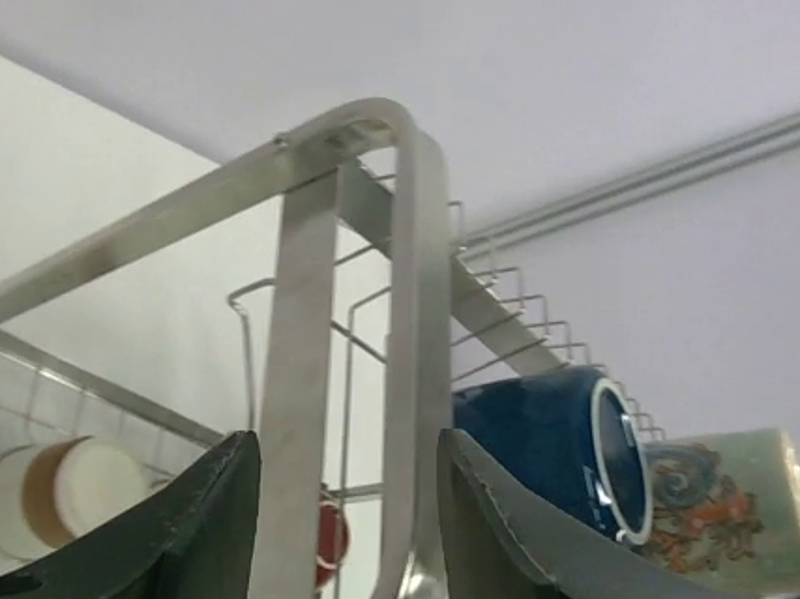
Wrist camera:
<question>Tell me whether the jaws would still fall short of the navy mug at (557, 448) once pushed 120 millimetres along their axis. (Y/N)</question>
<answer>N</answer>
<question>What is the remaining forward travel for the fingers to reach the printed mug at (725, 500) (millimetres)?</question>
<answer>75 millimetres</answer>
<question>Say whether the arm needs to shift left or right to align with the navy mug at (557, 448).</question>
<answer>right</answer>
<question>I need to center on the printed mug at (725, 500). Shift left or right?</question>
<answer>right</answer>
